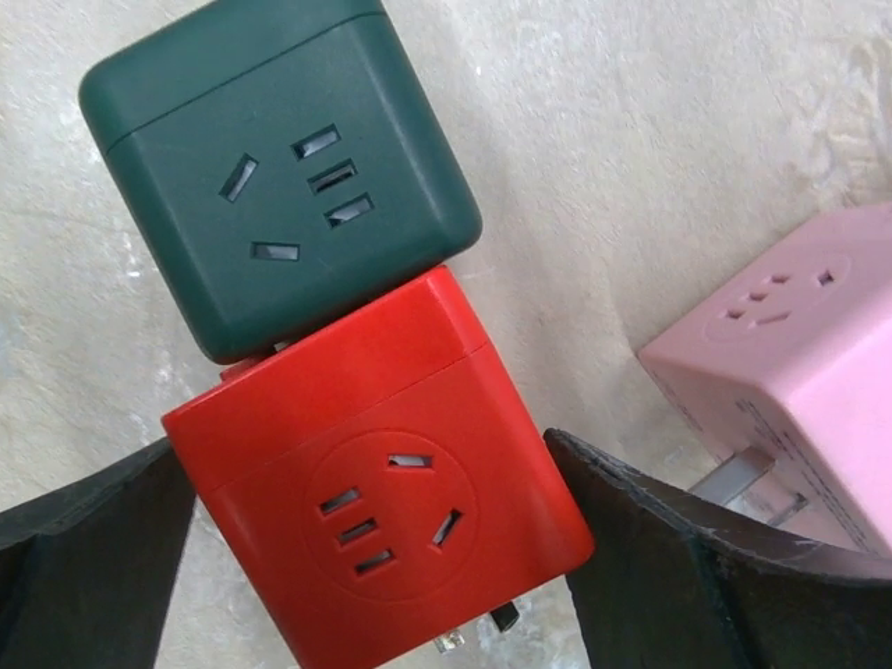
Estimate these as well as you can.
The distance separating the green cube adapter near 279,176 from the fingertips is 0.073 m.
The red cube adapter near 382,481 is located 0.045 m from the end effector's fingertips.
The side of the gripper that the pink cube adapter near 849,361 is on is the right.
